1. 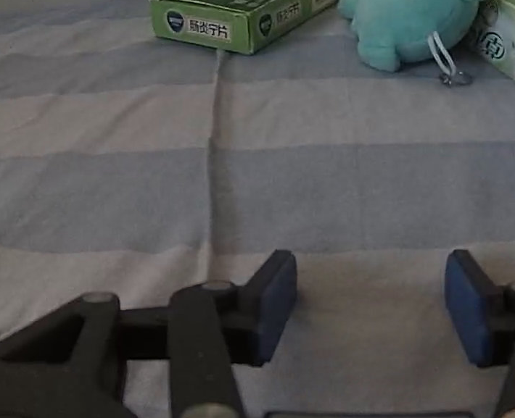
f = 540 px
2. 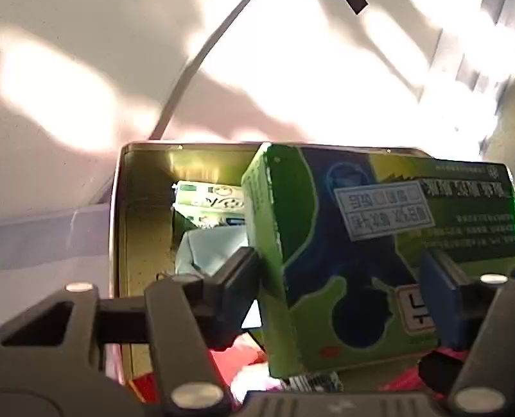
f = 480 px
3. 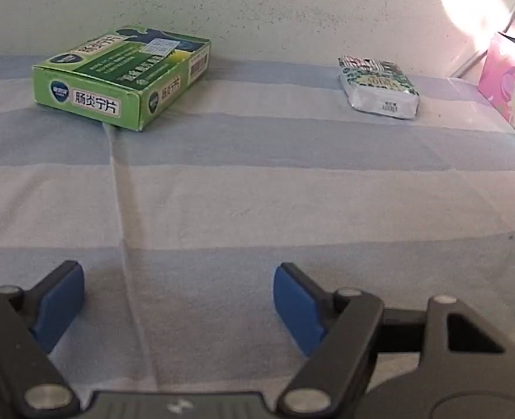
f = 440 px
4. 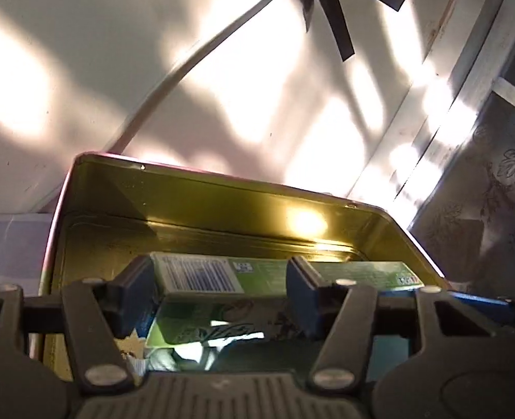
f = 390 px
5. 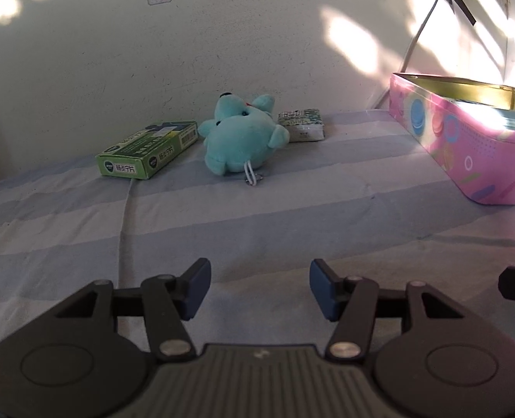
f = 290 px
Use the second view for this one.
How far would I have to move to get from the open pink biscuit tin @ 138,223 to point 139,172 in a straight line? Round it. The distance is about 4 cm.
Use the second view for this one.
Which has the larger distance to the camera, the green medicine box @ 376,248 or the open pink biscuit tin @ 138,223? The open pink biscuit tin is more distant.
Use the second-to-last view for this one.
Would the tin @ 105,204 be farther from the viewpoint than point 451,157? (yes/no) no
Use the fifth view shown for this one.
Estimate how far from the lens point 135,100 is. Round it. Close to 38 cm.
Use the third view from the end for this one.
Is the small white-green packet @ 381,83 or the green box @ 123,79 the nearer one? It looks like the green box is nearer.
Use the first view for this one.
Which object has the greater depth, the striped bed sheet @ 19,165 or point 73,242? My answer is the striped bed sheet @ 19,165.
